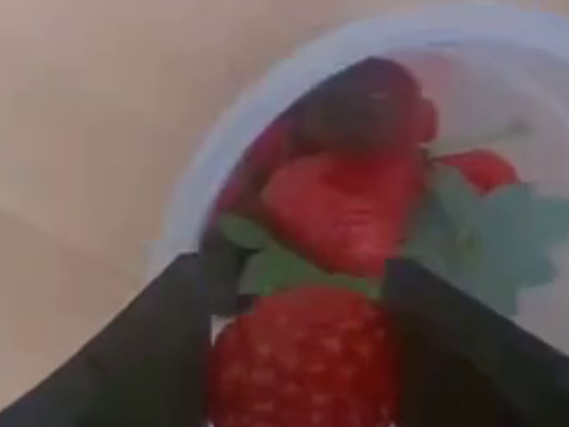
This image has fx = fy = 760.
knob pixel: Not in view.
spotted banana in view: Nope.
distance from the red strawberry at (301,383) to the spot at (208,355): 11 millimeters.
